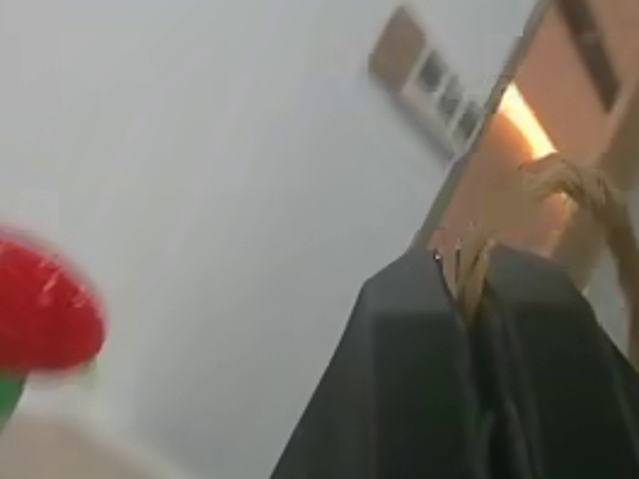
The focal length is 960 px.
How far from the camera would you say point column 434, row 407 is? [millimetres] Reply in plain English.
Close to 66 mm.
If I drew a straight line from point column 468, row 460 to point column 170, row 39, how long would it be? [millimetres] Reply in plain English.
The distance is about 826 mm.
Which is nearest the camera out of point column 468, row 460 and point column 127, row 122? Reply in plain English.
Point column 468, row 460 is nearer.
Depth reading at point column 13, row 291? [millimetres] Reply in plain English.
Depth: 425 mm.
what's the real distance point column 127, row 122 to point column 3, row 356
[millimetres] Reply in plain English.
Just about 455 mm.
